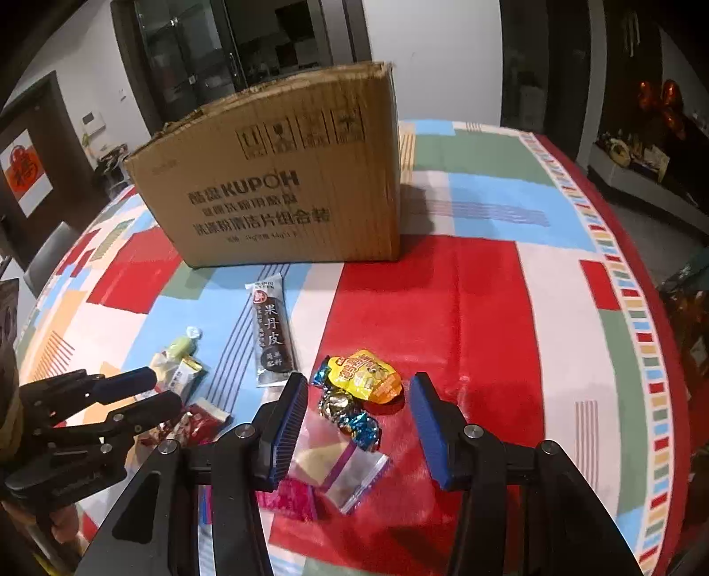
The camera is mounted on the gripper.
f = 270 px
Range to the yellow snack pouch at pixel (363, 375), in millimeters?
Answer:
~155mm.
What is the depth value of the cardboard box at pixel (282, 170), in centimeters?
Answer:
~16.3cm.
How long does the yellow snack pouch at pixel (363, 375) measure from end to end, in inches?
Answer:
~1.9in.
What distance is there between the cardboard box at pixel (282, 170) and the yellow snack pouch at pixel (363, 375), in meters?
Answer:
~0.142m.
